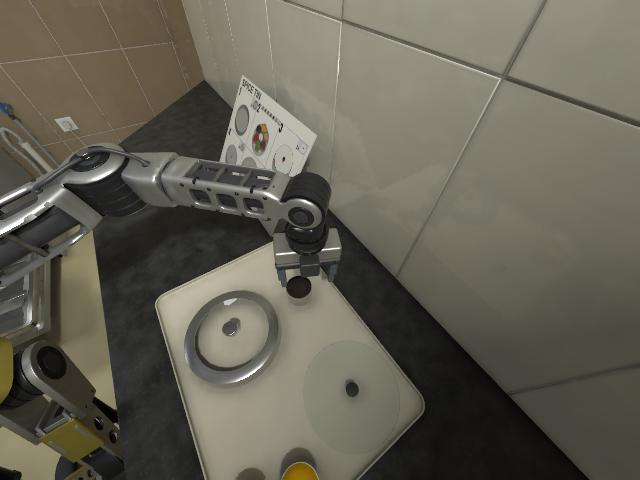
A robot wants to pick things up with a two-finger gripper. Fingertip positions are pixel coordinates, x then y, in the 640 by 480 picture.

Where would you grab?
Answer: [[223, 341], [243, 324]]

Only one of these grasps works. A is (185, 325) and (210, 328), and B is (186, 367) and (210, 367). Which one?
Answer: A

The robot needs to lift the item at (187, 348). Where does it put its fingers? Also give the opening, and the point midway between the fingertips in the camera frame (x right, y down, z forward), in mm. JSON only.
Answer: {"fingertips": [[187, 376], [208, 358]], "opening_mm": 45, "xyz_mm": [-238, 249, 484]}

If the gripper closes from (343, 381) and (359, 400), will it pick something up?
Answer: Yes

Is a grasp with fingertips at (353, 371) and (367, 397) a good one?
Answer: No

